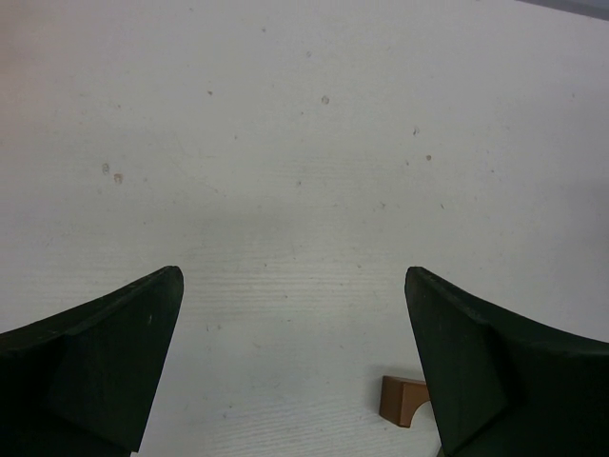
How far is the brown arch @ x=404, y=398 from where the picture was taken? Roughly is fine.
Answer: About 26cm.
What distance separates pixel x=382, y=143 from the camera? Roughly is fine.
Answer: About 33cm.
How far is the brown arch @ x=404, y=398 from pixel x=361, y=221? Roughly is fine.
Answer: About 14cm.
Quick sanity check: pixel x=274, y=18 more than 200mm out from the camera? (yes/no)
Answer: Yes.
